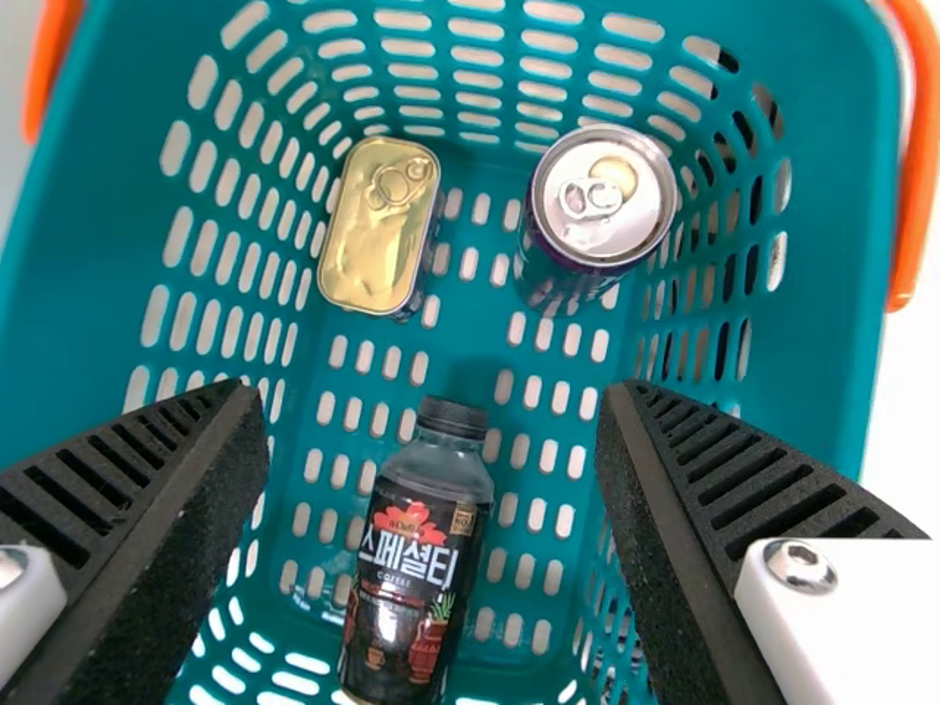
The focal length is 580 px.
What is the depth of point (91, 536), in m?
0.07
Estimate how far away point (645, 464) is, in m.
0.09
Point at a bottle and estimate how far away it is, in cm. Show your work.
Location: (432, 495)
Opposite edges: (361, 541), (475, 569)
Apparent size = √((475 - 361)² + (569 - 541)²) = 117 px
True size ≈ 6.2 cm
Depth = focal length · true size / apparent size = 580 · 6.2 / 117 = 30.7 cm
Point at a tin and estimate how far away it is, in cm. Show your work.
Location: (373, 268)
Opposite edges: (363, 311), (402, 141)
Apparent size = √((402 - 363)² + (311 - 141)²) = 174 px
True size ≈ 10.1 cm
Depth = focal length · true size / apparent size = 580 · 10.1 / 174 = 33.7 cm
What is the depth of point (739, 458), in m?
0.09
